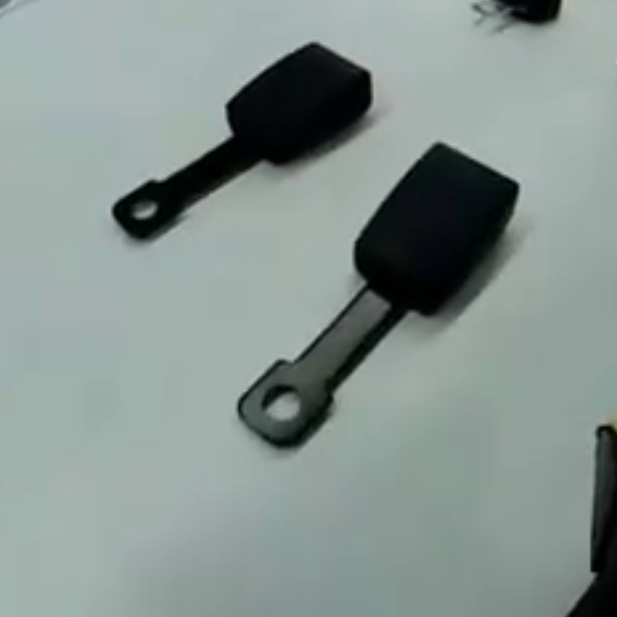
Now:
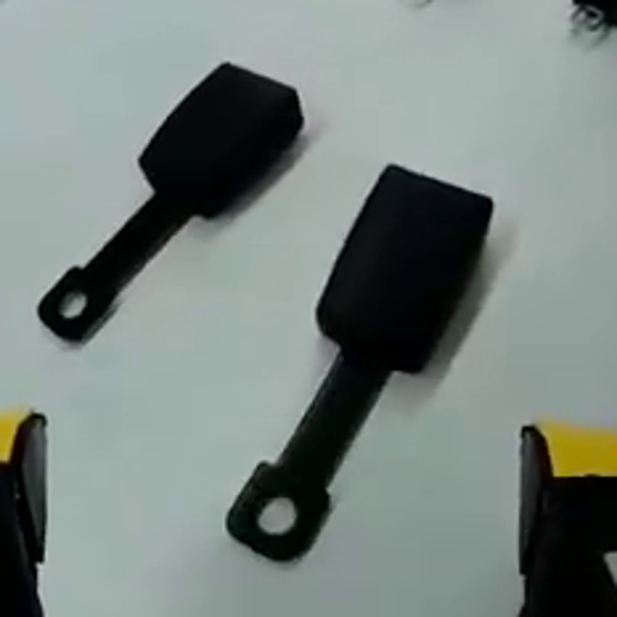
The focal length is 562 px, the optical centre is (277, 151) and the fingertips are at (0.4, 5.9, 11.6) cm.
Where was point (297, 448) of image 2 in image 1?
[313, 355]
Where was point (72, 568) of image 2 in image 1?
[88, 439]
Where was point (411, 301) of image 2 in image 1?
[436, 256]
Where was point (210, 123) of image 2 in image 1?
[291, 88]
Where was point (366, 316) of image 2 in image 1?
[395, 260]
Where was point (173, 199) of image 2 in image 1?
[248, 144]
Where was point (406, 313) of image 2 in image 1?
[429, 265]
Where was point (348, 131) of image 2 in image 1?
[408, 116]
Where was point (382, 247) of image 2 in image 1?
[419, 206]
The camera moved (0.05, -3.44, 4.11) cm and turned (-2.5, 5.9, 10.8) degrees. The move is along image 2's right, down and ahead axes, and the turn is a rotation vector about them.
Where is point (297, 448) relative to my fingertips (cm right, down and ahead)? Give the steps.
Same point in image 1: (313, 355)
Lens distortion: too large to triangulate
Estimated depth ≈ 18.2 cm
Right of the camera ≈ 0.7 cm
Down from the camera ≈ 10.7 cm
From the fingertips = (right, down, depth) − fingertips = (0.7, 10.7, 18.2) − (0.4, 5.9, 11.6) = (0.3, 4.8, 6.6) cm
Would closing now pinch that exact spot? no
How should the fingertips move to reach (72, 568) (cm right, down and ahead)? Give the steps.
Same point in image 1: (88, 439)
Lens distortion: too large to triangulate
Estimated depth ≈ 15.7 cm
Right of the camera ≈ -7.6 cm
Down from the camera ≈ 15.5 cm
From the fingertips = (right, down, depth) − fingertips = (-7.6, 15.5, 15.7) − (0.4, 5.9, 11.6) = (-8.0, 9.6, 4.1) cm
Would closing now pinch that exact spot? no
